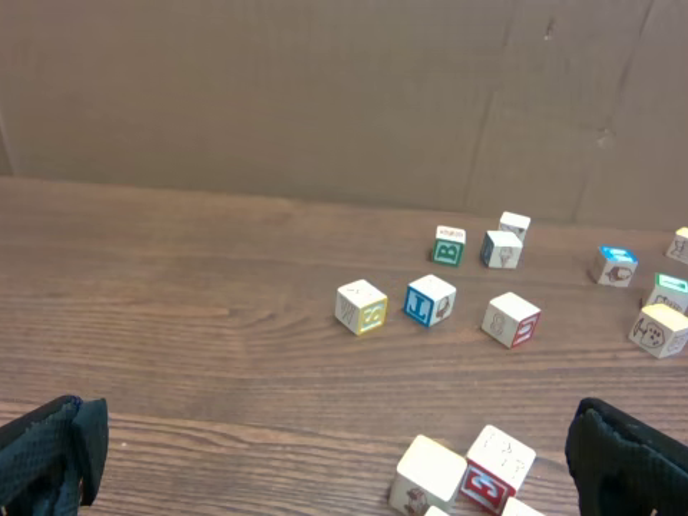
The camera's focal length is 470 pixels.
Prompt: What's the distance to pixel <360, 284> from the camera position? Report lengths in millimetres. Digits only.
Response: 394

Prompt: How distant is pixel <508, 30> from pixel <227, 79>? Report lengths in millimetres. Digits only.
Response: 330

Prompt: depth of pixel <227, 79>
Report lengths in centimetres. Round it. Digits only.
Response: 57

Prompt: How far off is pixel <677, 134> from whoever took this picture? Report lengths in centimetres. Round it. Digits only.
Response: 57

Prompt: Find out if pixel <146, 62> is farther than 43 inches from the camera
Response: nope

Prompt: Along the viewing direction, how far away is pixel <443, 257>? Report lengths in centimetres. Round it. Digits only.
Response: 50

